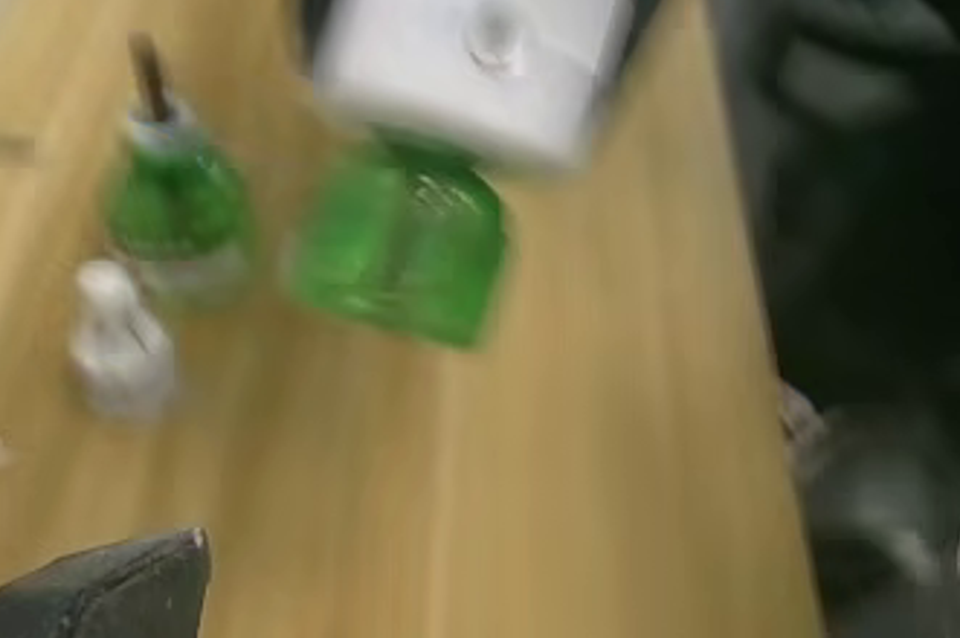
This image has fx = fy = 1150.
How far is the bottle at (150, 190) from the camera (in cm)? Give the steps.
Actual size ≈ 3.8 cm
Opposite edges: (108, 219), (216, 146)
Apparent size = √((216 - 108)² + (219 - 146)²) = 130 px
Depth = focal length × actual size / apparent size = 1150 × 3.8 / 130 = 33.6 cm
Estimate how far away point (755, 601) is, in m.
0.312
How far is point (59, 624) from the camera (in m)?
0.075
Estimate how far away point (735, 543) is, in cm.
32.2
